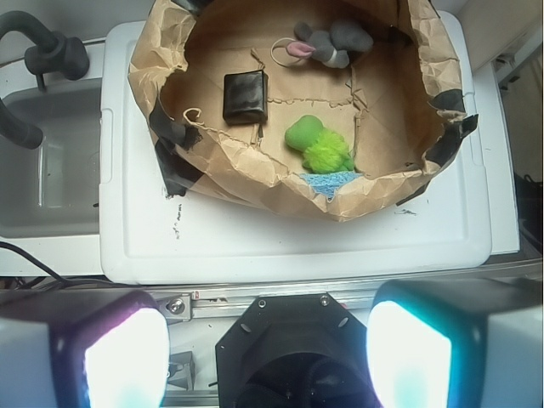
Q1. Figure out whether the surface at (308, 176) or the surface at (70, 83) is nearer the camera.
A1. the surface at (308, 176)

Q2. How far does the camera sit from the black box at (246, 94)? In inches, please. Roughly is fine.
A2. approximately 11 inches

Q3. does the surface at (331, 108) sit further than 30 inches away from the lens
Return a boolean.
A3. false

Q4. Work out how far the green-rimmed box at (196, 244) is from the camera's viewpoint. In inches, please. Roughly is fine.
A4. I don't see a green-rimmed box.

